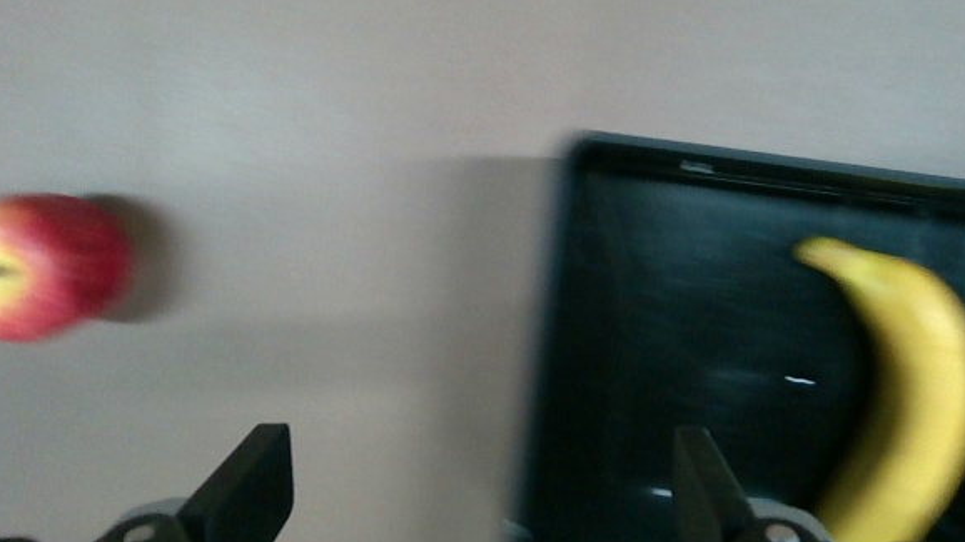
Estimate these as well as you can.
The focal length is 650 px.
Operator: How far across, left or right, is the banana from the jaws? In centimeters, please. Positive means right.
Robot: 20.3
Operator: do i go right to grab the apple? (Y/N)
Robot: N
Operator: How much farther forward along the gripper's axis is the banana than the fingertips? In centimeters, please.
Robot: 15.3
